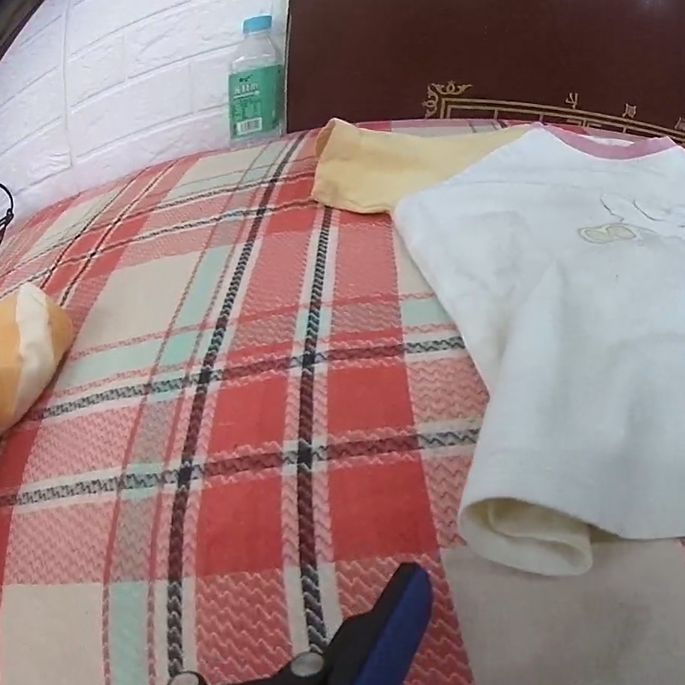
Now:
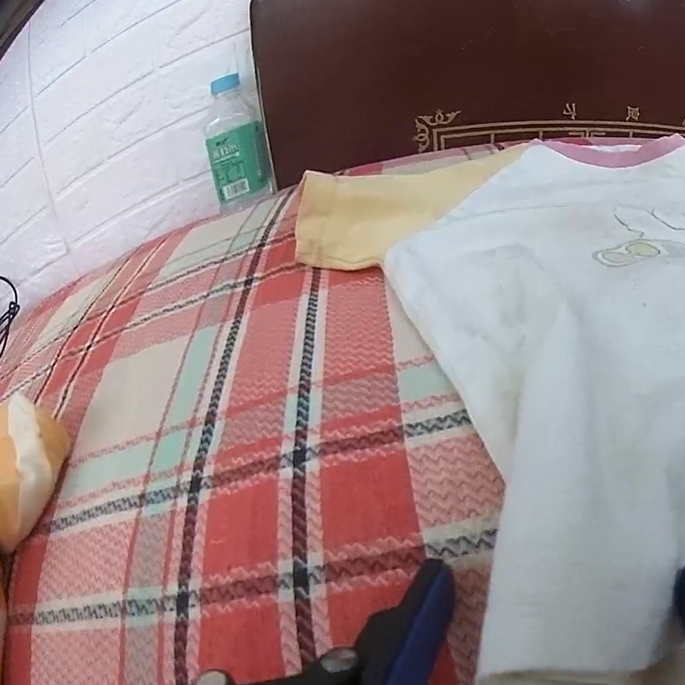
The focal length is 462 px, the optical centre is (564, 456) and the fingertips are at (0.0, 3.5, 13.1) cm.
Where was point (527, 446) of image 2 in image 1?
[509, 373]
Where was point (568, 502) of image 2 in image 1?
[540, 422]
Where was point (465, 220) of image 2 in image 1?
[468, 184]
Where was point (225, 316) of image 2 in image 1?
[237, 239]
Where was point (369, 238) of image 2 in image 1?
[381, 187]
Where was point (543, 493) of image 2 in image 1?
[519, 412]
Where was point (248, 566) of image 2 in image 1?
[255, 444]
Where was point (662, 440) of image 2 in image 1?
[623, 385]
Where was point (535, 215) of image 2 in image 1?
[530, 190]
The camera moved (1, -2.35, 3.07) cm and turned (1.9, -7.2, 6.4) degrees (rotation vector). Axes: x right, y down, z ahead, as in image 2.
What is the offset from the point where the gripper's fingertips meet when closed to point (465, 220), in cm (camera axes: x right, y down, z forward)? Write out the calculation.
In image 1: (468, 184)
Lens distortion: too large to triangulate
Estimated depth ≈ 24.1 cm
Right of the camera ≈ -5.8 cm
Down from the camera ≈ -13.8 cm
From the fingertips = (right, down, depth) - fingertips = (-5.8, -13.8, 24.1) - (0.0, 3.5, 13.1) = (-5.8, -17.3, 11.0) cm
If I closed now, would that point be between the fingertips? no
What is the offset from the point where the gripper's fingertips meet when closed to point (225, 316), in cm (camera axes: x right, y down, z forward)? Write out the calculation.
In image 1: (237, 239)
Lens distortion: too large to triangulate
Estimated depth ≈ 20.6 cm
Right of the camera ≈ -19.7 cm
Down from the camera ≈ -8.1 cm
From the fingertips = (right, down, depth) - fingertips = (-19.7, -8.1, 20.6) - (0.0, 3.5, 13.1) = (-19.7, -11.6, 7.5) cm
If I closed now, would that point be between the fingertips? no
